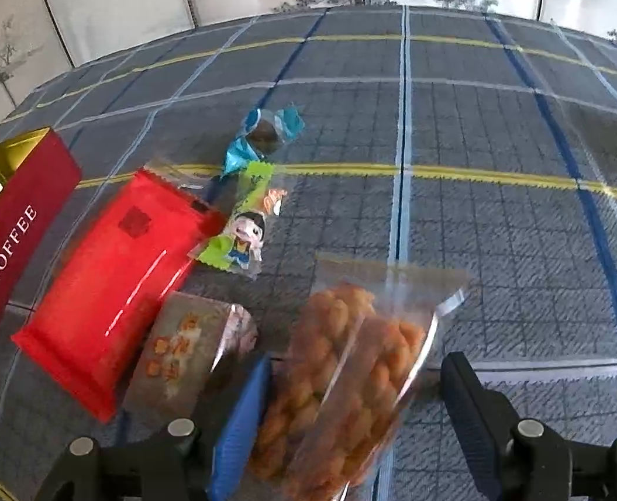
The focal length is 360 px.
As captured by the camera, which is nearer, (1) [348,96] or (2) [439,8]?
(1) [348,96]

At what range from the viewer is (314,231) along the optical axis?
0.550 feet

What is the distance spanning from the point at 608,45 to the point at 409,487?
558mm

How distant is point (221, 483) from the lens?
2.56 inches

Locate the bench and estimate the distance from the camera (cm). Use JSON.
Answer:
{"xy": [479, 231], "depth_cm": 15.2}

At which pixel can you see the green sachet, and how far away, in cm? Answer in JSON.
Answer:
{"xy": [238, 231], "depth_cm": 15.2}

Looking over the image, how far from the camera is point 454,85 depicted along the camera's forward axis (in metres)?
0.23

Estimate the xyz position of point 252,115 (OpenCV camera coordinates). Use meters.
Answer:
(-0.033, -0.076, 0.193)

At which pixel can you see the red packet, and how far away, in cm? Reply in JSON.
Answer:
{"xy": [116, 278], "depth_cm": 14.3}

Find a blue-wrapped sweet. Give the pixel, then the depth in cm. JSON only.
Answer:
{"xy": [268, 131], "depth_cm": 19.0}

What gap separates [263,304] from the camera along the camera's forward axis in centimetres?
14.8

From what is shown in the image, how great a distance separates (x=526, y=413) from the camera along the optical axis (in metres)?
0.10

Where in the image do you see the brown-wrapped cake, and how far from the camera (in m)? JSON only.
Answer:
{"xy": [187, 353], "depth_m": 0.115}

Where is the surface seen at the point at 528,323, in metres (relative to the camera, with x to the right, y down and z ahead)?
(0.086, 0.029, 0.120)

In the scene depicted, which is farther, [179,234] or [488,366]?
[179,234]

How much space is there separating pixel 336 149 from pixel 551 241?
12.7 centimetres

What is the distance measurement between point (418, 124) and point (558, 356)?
15.9 centimetres

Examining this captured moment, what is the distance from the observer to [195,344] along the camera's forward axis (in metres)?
0.12

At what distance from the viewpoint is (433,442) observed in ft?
0.34

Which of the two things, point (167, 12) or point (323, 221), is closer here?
point (323, 221)

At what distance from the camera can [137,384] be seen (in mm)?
111

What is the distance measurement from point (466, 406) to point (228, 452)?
0.198 ft
